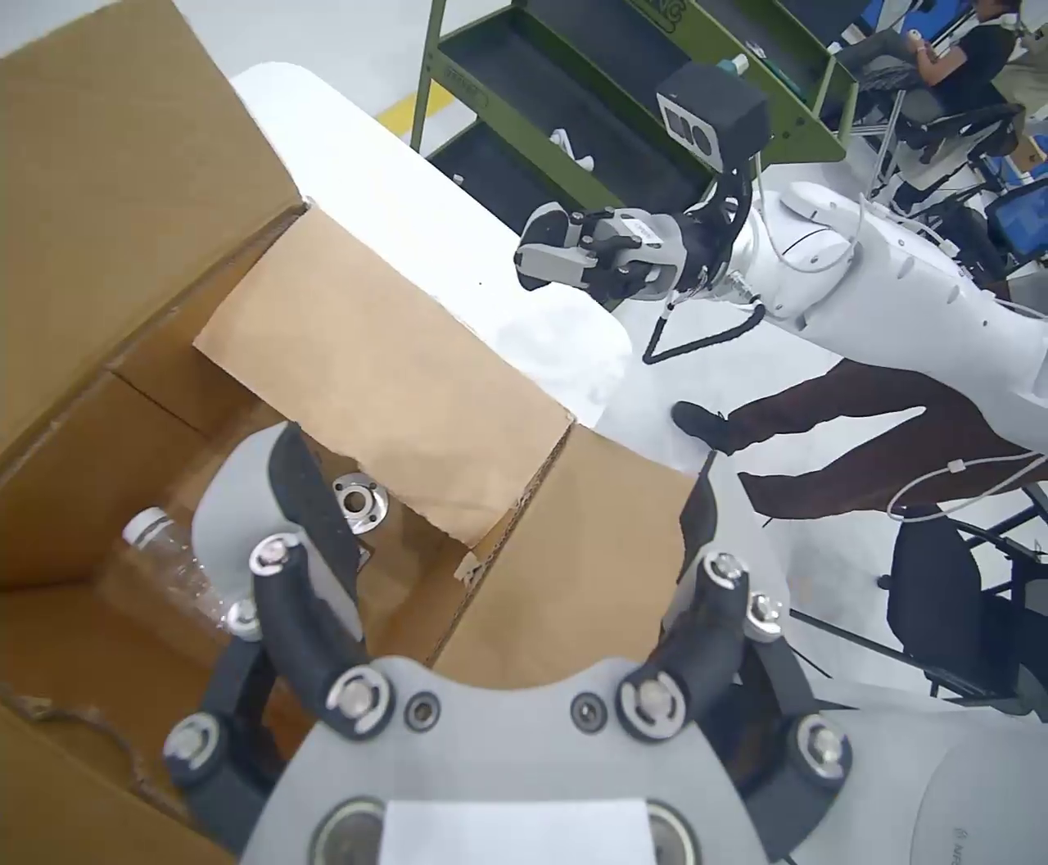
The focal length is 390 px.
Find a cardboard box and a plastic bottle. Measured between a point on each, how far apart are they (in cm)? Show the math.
Cardboard box: pixel (147, 199), depth ~ 19.2 cm
Plastic bottle: pixel (165, 548), depth ~ 29.0 cm
Offset across the image ~ 22.6 cm
Depth offset = 29.0 - 19.2 = 9.8 cm
Straight-line distance = sqrt(offset across the image**2 + depth offset**2) = sqrt(22.6**2 + 9.8**2) = 24.6 cm
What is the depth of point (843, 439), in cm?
151.7
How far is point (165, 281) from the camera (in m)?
0.210
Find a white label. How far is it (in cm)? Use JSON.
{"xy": [649, 238], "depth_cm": 27.4}
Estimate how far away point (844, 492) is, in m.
0.861
